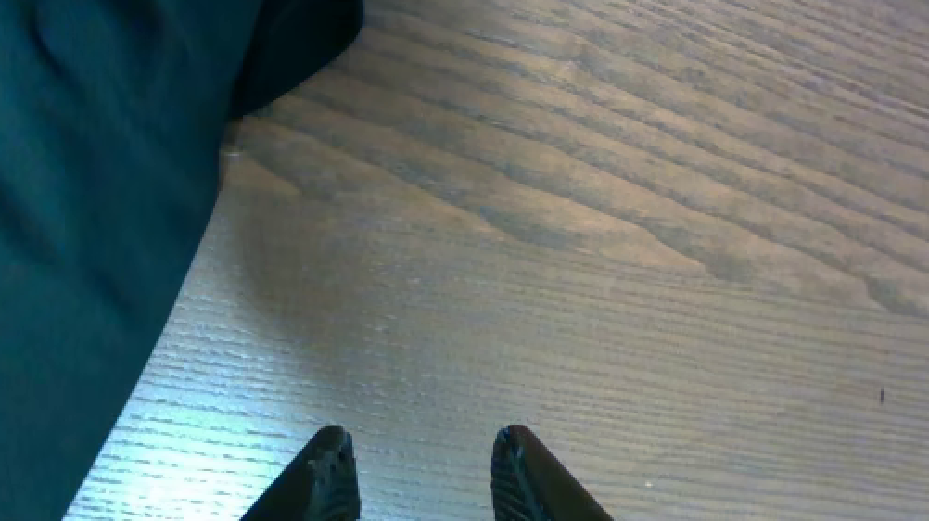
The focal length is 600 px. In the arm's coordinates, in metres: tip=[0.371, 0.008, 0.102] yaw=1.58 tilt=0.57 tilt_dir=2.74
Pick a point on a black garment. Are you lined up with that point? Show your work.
Black garment: at (39, 28)
Going straight down, the gripper lands at: (339, 363)
Offset right in the picture ≈ -0.086 m
Offset up in the picture ≈ 0.094 m
Picture right, in the arm's axes = (cos(yaw), sin(yaw)) = (cos(1.58), sin(1.58)) = (-0.009, 1.000)
Picture up, in the arm's axes = (-sin(yaw), cos(yaw)) = (-1.000, -0.009)
Move = offset right × picture right + offset up × picture up = -0.086 × (-0.009, 1.000) + 0.094 × (-1.000, -0.009) = (-0.093, -0.087) m
Target = tip + move = (0.371, 0.008) + (-0.093, -0.087) = (0.278, -0.079) m
Length of the move = √((-0.093)² + (-0.087)²) = 0.127 m
Lined up (within 0.02 m)? 0.127 ≥ 0.02, so no
